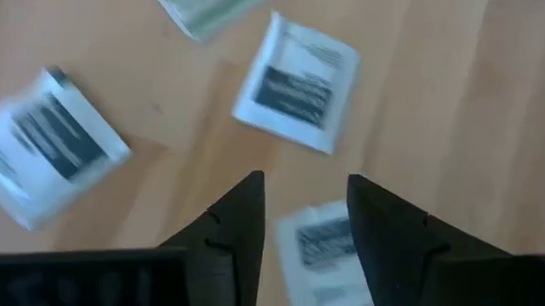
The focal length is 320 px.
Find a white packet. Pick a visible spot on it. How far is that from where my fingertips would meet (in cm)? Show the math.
Where the fingertips would meet: pixel (310, 186), depth ≈ 11.0 cm
White packet: pixel (42, 146), depth ≈ 14.3 cm
Forward = object depth − fingertip depth = 14.3 − 11.0 = 3.3 cm
Right of the fingertips ≈ -11.7 cm
Down from the fingertips ≈ -1.2 cm
Distance = √(forward² + right² + down²) = √(3.3² + (-11.7)² + (-1.2)²) = 12.2 cm
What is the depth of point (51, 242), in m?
0.144
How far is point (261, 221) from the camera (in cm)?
8.9
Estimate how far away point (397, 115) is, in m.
0.173
